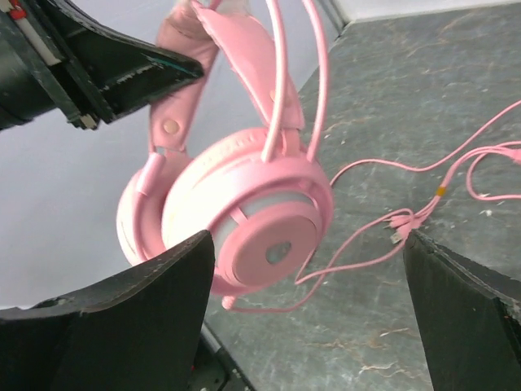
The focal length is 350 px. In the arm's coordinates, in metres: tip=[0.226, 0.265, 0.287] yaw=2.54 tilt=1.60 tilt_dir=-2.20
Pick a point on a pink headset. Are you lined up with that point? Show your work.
Pink headset: pixel (248, 191)
Spot straight below the gripper: (472, 379)
Error right in the picture ≈ -0.026 m
Error up in the picture ≈ 0.028 m
Picture right, in the arm's axes = (cos(yaw), sin(yaw)) = (cos(2.54), sin(2.54)) = (-0.824, 0.566)
Picture up, in the arm's axes = (-sin(yaw), cos(yaw)) = (-0.566, -0.824)
Move = error right * picture right + error up * picture up = -0.026 * (-0.824, 0.566) + 0.028 * (-0.566, -0.824) = (0.006, -0.038) m
New position = tip + move = (0.226, 0.265) + (0.006, -0.038) = (0.232, 0.227) m
Length of the move = sqrt(0.006^2 + (-0.038)^2) = 0.038 m
Lined up (within 0.02 m)? 0.038 >= 0.02, so no
